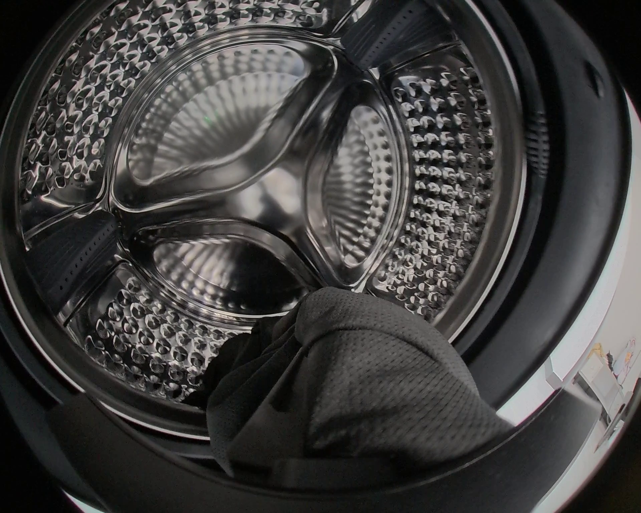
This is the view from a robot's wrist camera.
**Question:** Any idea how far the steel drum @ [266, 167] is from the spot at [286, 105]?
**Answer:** 8.3 cm

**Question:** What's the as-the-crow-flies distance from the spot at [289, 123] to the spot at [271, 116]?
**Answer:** 2.4 cm

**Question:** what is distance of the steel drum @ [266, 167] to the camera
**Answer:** 18.4 cm

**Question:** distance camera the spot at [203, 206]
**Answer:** 18.0 cm

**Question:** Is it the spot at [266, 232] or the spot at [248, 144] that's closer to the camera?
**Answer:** The spot at [248, 144]

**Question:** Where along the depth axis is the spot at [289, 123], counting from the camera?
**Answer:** 17.3 cm

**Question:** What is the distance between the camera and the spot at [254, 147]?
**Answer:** 17.2 cm

